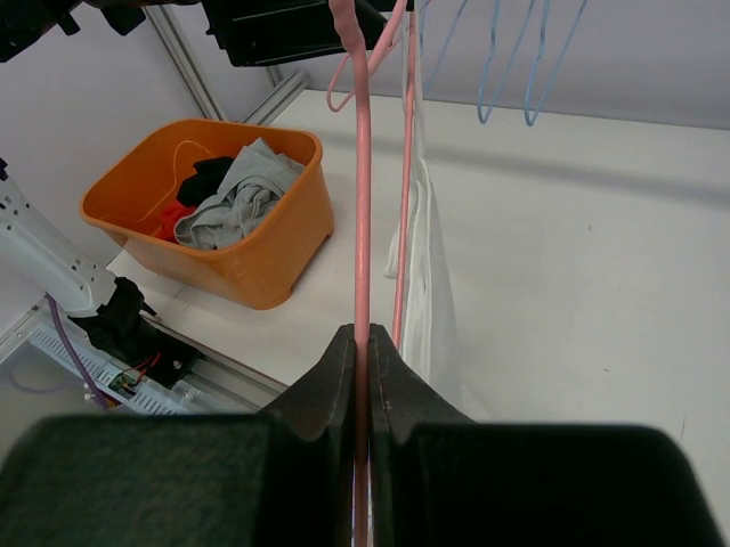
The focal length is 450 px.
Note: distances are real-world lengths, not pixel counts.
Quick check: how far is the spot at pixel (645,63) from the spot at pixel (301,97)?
roughly 75.1cm
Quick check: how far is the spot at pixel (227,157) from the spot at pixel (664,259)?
roughly 70.2cm
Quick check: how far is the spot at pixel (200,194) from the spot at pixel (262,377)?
roughly 30.6cm
